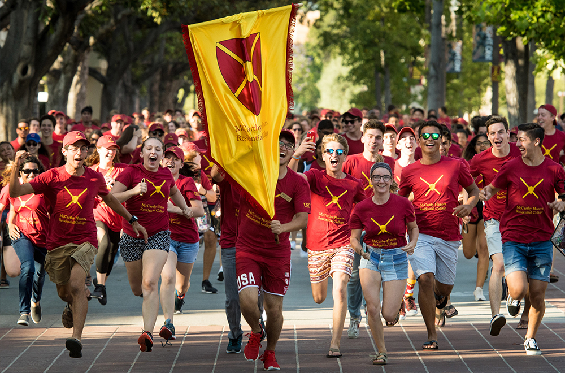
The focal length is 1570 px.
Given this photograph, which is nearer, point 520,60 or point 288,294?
point 288,294

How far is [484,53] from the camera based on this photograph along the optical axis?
54969mm

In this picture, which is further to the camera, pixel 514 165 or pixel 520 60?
pixel 520 60

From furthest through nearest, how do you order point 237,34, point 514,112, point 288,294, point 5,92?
point 514,112
point 5,92
point 288,294
point 237,34

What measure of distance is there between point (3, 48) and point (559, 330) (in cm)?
1893

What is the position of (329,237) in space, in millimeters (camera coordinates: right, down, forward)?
(444, 482, 15000)

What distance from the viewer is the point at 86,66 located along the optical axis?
186 feet

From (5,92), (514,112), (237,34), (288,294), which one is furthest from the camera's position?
(514,112)

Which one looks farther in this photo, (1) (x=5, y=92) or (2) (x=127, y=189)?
(1) (x=5, y=92)

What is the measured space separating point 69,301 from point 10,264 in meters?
3.48

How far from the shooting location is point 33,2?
33.7m

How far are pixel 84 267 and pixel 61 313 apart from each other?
172 inches

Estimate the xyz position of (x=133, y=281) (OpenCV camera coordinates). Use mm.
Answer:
(-1451, 928, 15344)

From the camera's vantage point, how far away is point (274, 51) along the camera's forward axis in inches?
542

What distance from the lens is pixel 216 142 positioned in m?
13.4

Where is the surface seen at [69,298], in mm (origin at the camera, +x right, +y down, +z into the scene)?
(-2020, 1062, 14914)

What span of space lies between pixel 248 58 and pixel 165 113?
103 ft

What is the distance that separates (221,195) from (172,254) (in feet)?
4.34

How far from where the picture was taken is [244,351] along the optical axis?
13.5m

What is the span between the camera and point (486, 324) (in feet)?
55.9

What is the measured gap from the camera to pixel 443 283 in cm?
1577

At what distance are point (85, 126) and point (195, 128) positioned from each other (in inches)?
190

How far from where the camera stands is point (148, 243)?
49.0 feet
